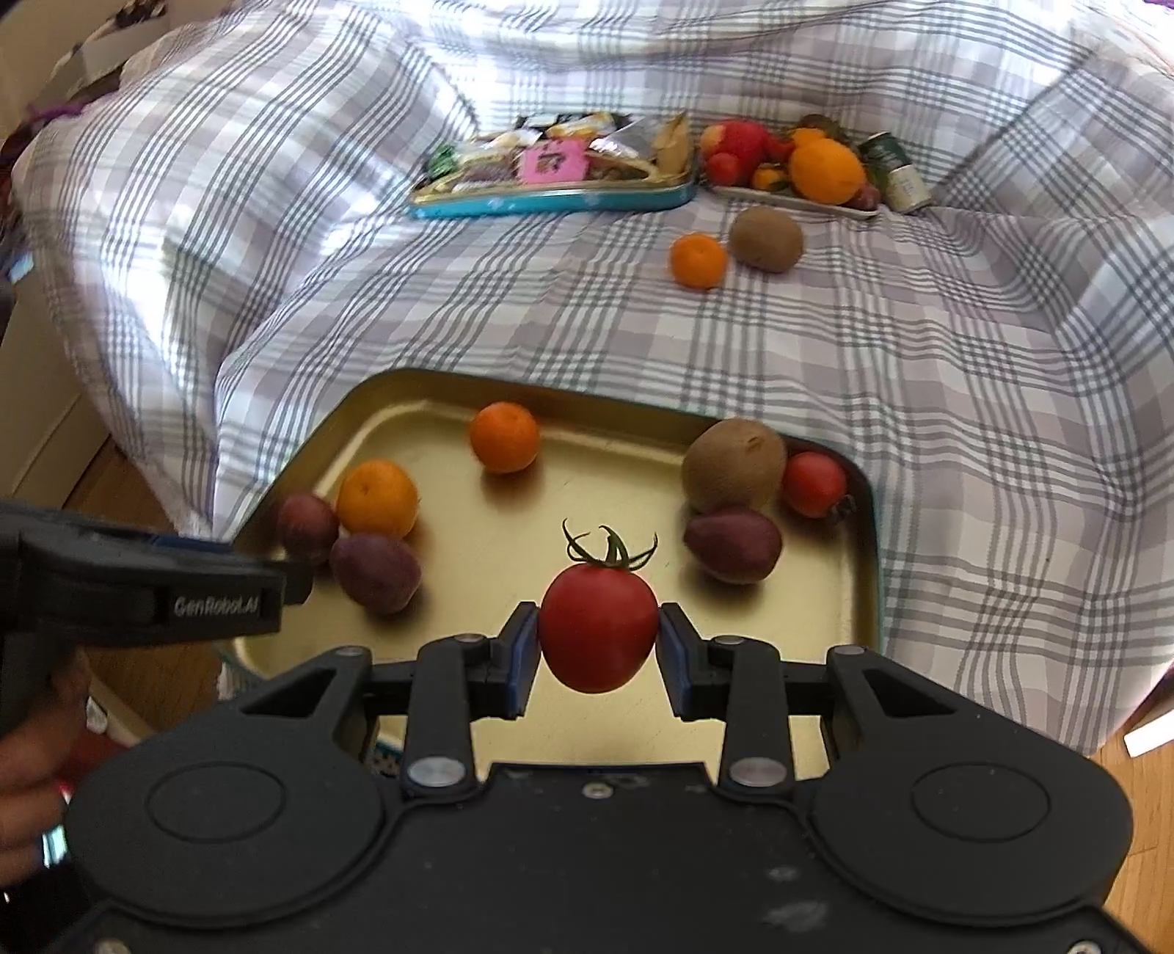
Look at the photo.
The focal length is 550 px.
(1) Quick one: is the brown kiwi at pixel x=735, y=461 under 3cm wide? Reply YES or NO.
Solution: NO.
(2) Of the red tomato at pixel x=813, y=488 and the green can, which lies nearer to the camera?
Solution: The red tomato.
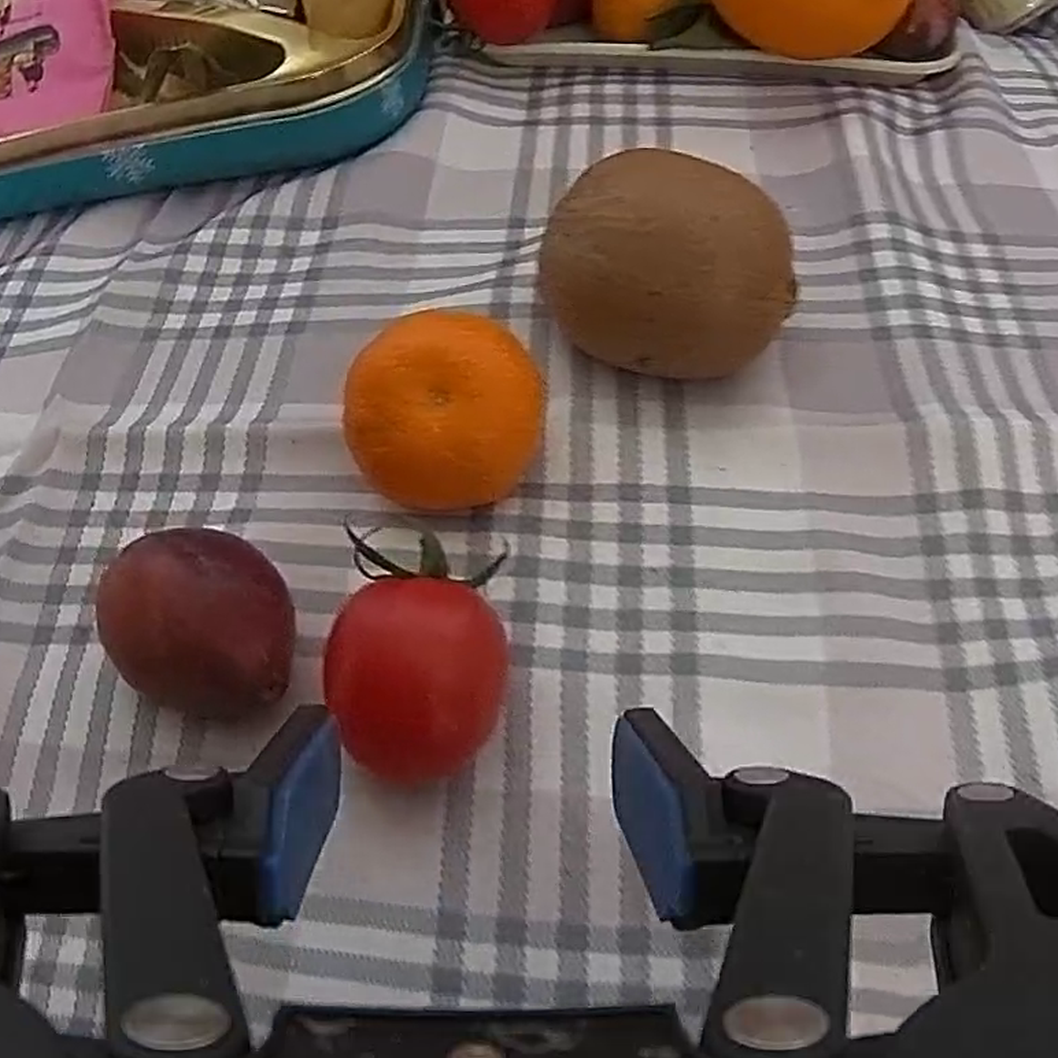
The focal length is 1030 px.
(3) Quick one: is the kiwi at pixel x=665, y=258 under 4cm wide? Reply YES or NO.
Solution: NO.
(4) Of the kiwi at pixel x=665, y=258 and the red tomato at pixel x=414, y=679, which lies nearer to the camera?
Solution: The red tomato.
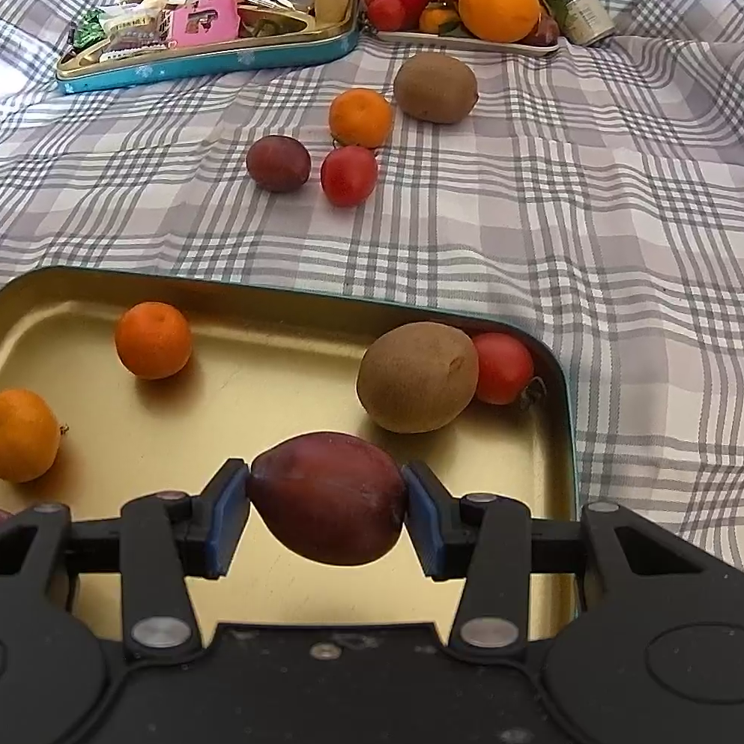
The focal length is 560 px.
(5) Of the kiwi at pixel x=416, y=380 and the dark fruit at pixel x=329, y=494, which lies nearer to the camera?
Solution: The dark fruit.
